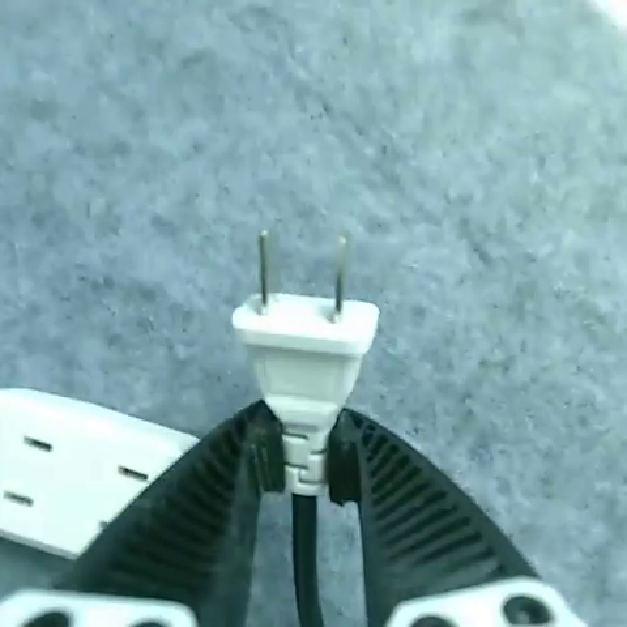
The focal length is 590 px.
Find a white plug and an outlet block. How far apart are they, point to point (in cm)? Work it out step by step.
White plug: at (305, 346), depth ≈ 11.4 cm
Outlet block: at (50, 472), depth ≈ 14.5 cm
Offset across the image ≈ 7.3 cm
Depth offset = 14.5 - 11.4 = 3.1 cm
Straight-line distance = √(offset across the image² + depth offset²) = √(7.3² + 3.1²) = 7.9 cm
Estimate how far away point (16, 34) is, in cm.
15.7
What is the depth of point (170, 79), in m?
0.16
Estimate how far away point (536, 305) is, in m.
0.16
